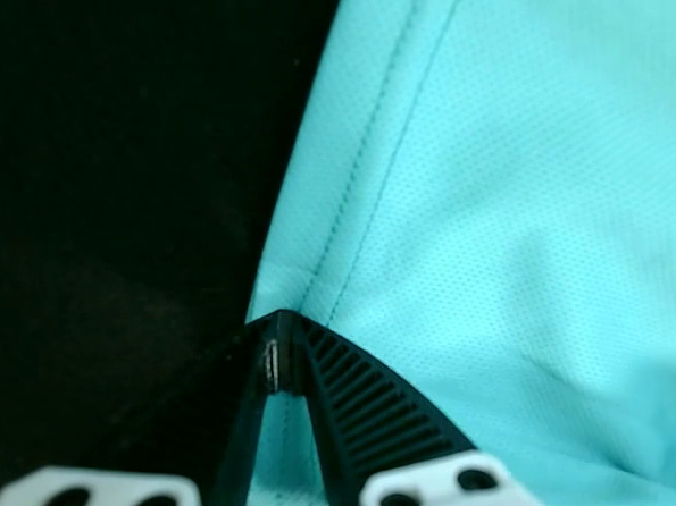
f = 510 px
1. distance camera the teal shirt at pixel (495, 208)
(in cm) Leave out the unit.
13.0
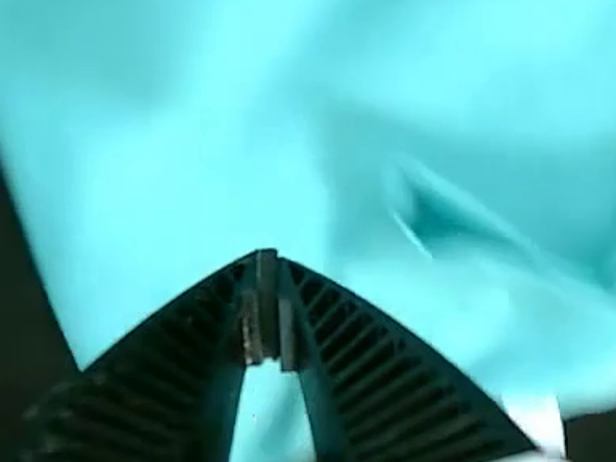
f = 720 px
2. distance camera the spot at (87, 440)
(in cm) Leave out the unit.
8.6
